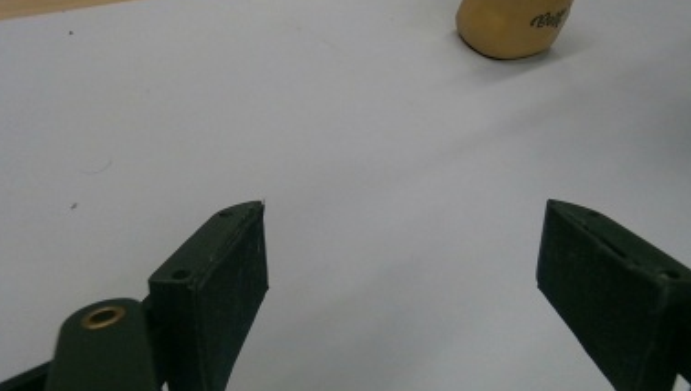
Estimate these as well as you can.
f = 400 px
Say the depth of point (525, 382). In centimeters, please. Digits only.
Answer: 15
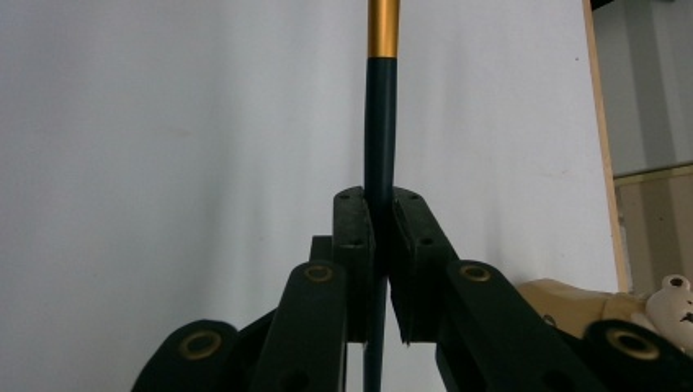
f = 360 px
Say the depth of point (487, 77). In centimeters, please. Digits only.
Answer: 29
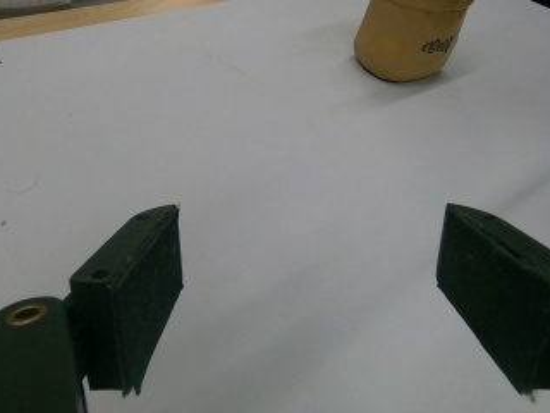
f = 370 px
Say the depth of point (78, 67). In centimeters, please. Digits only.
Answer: 30
